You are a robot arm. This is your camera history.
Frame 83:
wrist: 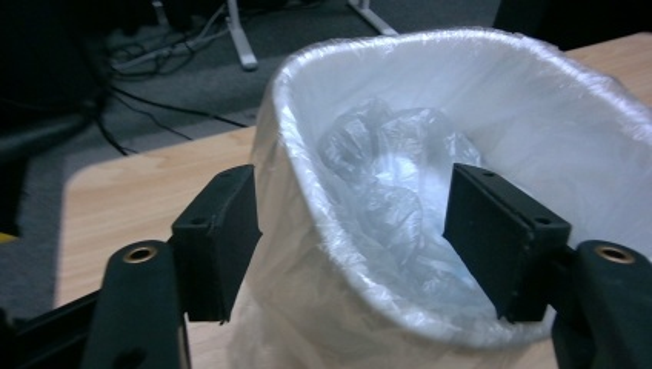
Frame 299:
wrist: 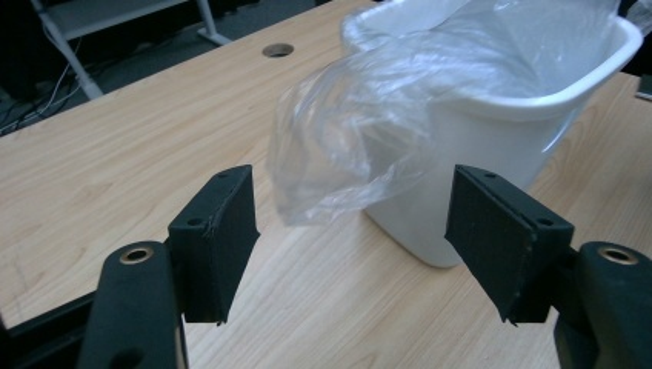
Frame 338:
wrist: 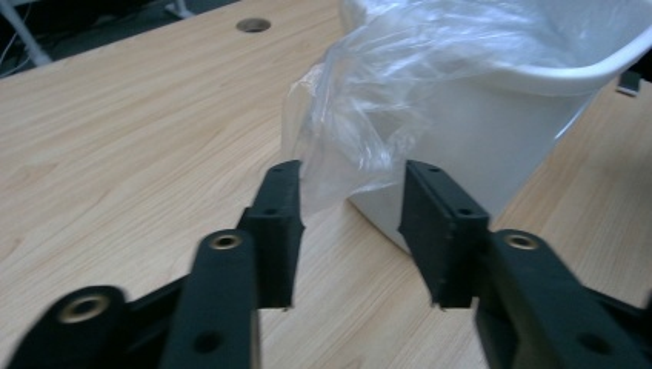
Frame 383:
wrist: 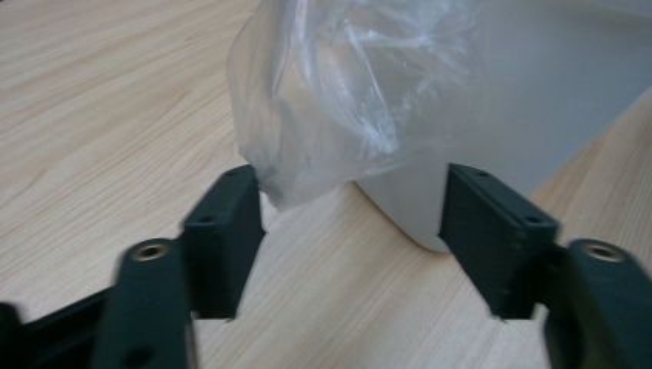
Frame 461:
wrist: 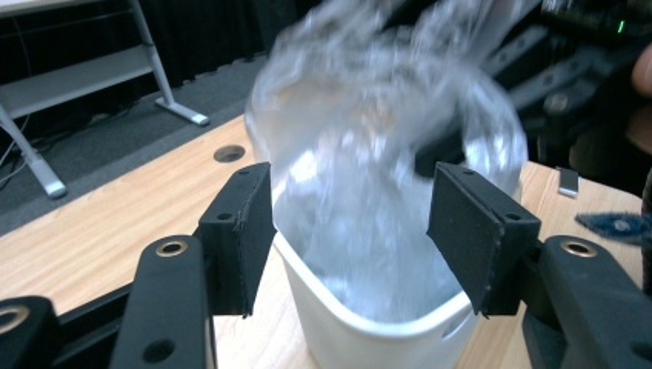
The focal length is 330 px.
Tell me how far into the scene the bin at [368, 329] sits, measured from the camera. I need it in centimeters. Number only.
15
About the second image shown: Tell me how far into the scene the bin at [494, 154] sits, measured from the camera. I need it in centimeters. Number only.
16
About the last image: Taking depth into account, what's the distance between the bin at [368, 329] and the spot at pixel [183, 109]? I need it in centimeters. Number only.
215
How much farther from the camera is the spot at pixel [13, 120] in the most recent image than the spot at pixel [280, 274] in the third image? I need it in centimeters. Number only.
154
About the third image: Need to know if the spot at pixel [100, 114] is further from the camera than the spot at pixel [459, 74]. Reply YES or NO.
YES
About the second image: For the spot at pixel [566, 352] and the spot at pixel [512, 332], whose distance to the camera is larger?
spot at pixel [512, 332]
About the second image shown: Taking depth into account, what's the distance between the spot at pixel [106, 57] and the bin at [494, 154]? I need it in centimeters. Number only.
237
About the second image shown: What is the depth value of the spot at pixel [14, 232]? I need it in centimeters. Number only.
30
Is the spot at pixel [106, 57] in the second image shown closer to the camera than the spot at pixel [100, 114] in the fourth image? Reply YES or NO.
NO
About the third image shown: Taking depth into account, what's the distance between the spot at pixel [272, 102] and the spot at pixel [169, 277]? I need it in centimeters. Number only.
21
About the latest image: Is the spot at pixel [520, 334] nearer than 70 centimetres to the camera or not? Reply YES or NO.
YES
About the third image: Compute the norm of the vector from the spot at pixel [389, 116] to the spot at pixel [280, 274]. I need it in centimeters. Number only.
8
